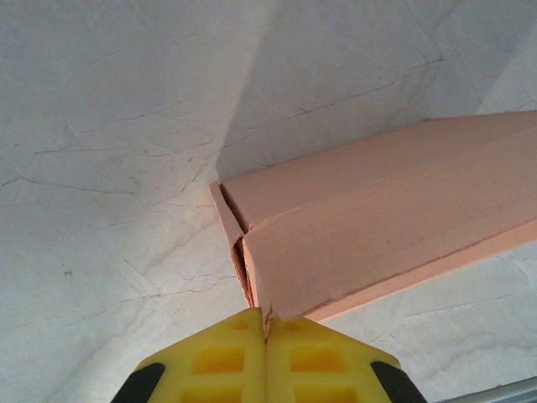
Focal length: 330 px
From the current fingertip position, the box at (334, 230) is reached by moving 19 mm right, 25 mm up and 11 mm forward.
